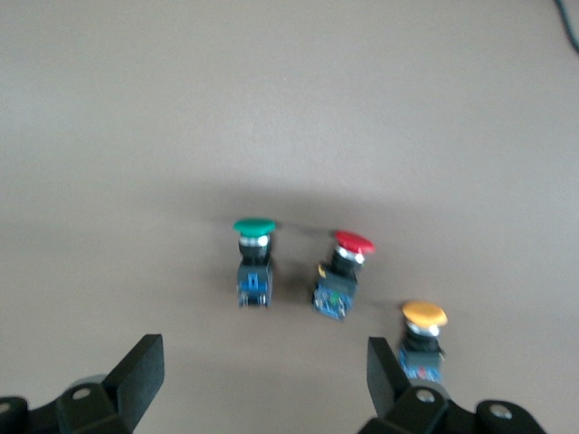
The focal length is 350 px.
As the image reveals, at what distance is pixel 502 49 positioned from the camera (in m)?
0.318

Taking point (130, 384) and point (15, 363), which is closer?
point (130, 384)

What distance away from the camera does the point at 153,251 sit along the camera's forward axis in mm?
356

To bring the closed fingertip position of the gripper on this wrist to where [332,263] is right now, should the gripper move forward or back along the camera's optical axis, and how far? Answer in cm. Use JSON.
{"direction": "forward", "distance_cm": 17.2}

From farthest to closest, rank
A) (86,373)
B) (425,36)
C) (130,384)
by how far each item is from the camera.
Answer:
(86,373), (425,36), (130,384)

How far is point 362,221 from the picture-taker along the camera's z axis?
1.129ft

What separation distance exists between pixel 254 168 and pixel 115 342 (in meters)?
0.238

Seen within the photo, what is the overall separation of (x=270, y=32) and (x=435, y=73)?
15.7cm

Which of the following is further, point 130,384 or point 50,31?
point 50,31

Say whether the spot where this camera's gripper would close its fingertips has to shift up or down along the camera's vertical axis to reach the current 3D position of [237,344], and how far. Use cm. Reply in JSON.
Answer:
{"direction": "down", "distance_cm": 7.2}

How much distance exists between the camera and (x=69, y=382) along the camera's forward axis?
37.9 cm

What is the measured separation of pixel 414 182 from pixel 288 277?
0.156m

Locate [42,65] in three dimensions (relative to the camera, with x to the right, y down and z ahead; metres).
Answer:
(-0.240, -0.147, 0.333)

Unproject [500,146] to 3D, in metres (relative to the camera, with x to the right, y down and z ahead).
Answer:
(0.198, -0.069, 0.329)

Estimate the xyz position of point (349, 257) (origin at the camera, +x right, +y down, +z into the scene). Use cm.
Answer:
(5.3, 3.6, 32.4)

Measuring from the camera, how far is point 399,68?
323 mm

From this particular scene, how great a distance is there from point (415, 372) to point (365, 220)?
15.5 centimetres

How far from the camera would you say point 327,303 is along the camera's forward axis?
1.084 feet

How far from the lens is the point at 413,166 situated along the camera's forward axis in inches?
13.18

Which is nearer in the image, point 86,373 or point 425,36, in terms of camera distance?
point 425,36

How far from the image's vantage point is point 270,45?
1.062 ft

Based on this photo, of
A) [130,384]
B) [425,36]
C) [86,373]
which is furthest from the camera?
[86,373]

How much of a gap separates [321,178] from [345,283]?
10.2 centimetres

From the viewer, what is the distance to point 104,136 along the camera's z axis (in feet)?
1.117

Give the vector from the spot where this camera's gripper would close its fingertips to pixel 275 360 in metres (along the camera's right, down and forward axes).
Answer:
(-0.006, 0.090, 0.204)

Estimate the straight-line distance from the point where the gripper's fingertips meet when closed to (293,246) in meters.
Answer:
0.190

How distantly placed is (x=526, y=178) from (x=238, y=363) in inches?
13.51
